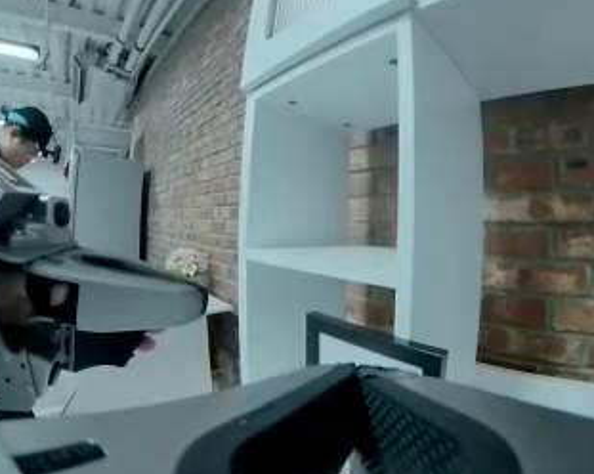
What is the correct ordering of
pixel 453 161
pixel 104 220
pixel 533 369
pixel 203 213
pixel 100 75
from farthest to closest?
pixel 100 75 > pixel 104 220 > pixel 203 213 > pixel 533 369 > pixel 453 161

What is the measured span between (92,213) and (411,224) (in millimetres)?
2388

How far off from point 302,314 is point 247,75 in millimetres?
407

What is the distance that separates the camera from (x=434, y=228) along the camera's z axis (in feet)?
0.803

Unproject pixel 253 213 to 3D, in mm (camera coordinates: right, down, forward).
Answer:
(-66, -35, 434)

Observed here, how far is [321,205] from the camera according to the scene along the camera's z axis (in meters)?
0.519

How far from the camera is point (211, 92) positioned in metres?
1.354

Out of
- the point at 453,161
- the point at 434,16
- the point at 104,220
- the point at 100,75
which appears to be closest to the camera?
the point at 434,16

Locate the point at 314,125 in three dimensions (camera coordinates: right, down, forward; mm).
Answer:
(27, -200, 493)

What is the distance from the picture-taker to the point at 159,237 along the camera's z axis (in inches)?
78.15

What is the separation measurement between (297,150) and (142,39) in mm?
2481

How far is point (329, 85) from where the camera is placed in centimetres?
35.6

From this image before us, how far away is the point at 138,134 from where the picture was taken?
2738 millimetres

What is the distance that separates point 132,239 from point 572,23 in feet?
8.461

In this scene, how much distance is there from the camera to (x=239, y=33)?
115.4cm

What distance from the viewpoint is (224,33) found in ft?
4.223

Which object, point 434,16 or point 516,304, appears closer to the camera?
point 434,16

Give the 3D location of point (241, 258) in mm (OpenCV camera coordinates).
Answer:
(-84, 33, 440)

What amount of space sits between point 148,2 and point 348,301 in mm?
2455

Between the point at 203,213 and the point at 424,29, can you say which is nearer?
the point at 424,29

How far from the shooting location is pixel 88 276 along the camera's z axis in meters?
0.148

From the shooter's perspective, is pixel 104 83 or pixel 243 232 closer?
pixel 243 232

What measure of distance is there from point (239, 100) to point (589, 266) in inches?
48.34
